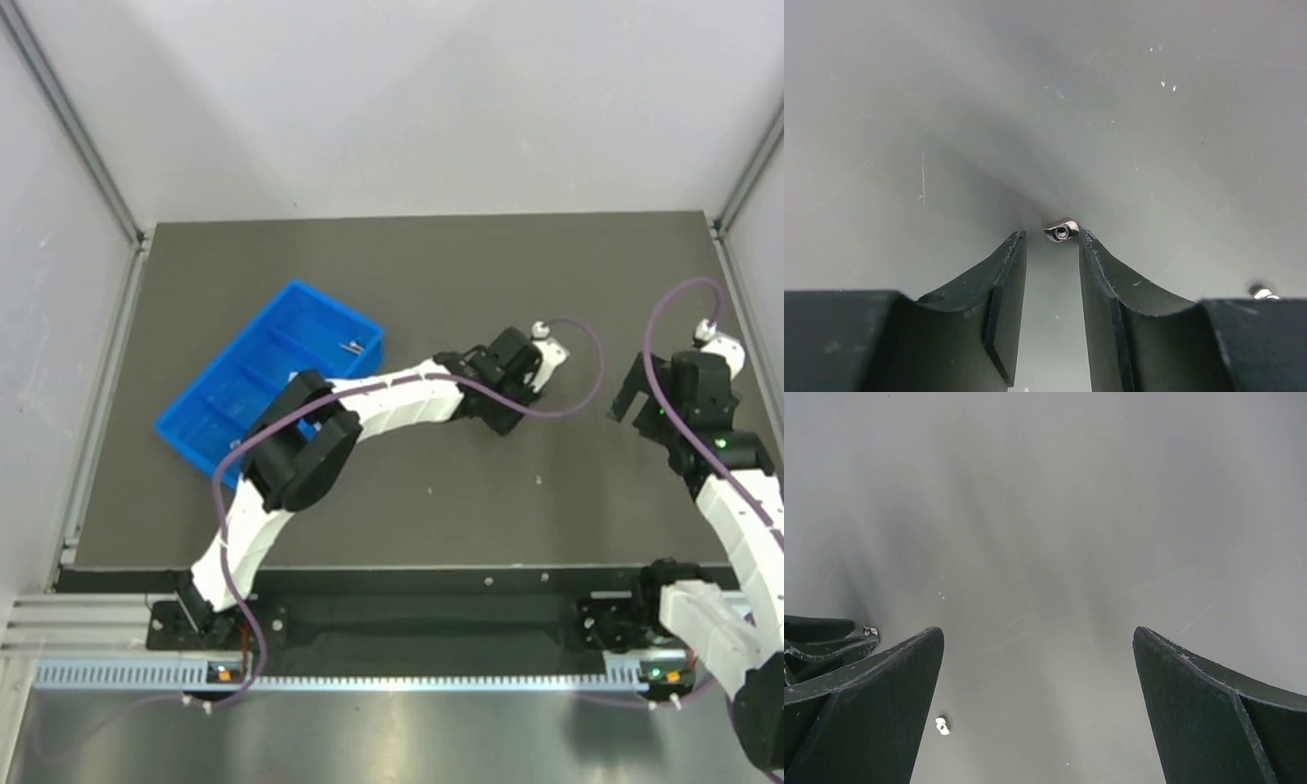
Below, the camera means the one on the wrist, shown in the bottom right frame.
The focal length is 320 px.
the pale nut at pixel (943, 725) from gripper fingertips - 0.191 m
